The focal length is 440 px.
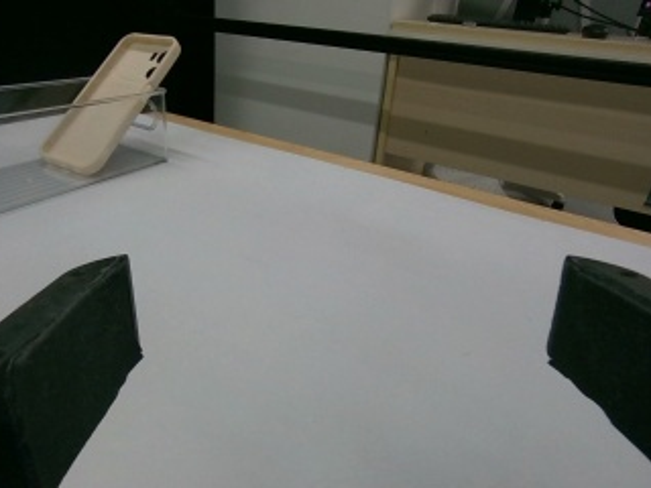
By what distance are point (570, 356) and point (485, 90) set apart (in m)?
1.402

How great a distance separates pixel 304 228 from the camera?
35.2 cm

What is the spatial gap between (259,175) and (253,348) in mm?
254

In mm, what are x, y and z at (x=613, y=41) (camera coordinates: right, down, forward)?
(731, -516, 1158)

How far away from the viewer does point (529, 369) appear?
234mm

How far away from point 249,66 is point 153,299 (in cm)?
159.8

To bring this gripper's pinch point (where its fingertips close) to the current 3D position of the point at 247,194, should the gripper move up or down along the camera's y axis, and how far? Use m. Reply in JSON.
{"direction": "up", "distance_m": 0.052}

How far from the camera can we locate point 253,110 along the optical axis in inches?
68.98

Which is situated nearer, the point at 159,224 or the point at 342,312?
the point at 342,312

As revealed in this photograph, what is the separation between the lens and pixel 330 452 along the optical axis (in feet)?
0.586

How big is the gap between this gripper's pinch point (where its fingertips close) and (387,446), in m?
0.108

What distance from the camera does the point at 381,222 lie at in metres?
0.374

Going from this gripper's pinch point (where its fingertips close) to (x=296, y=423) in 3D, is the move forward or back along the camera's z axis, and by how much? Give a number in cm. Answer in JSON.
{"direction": "forward", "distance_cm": 7.6}

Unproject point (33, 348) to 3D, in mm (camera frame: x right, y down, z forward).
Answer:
(-39, 14, 56)

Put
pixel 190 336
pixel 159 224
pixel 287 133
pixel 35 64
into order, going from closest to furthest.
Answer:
pixel 190 336, pixel 159 224, pixel 35 64, pixel 287 133

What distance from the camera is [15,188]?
36.6cm

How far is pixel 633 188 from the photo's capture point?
4.181ft

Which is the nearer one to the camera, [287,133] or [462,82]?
[462,82]

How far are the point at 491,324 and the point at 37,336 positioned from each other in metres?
0.249

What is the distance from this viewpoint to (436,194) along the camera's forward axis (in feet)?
1.442

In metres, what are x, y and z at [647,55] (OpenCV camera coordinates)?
(0.786, -0.460, 1.115)

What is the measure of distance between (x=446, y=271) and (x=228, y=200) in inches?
7.64

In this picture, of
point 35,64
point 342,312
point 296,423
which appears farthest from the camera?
point 35,64

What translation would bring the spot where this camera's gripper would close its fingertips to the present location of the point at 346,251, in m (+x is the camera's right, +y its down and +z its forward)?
(0.012, -0.001, 0.214)

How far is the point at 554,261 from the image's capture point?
34.0 cm

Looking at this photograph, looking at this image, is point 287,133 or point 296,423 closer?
point 296,423

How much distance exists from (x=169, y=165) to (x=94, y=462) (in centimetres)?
34.5
